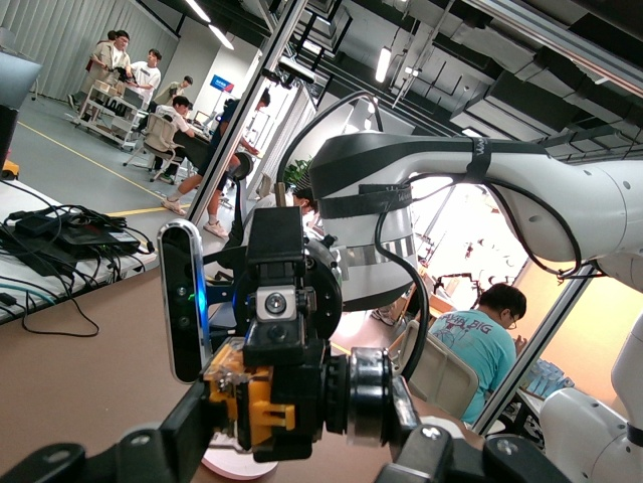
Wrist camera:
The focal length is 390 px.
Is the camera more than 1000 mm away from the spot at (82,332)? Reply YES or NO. NO
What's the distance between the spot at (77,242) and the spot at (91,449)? 626 mm
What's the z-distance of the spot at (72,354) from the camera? 717 mm
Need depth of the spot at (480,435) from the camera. 1333 mm
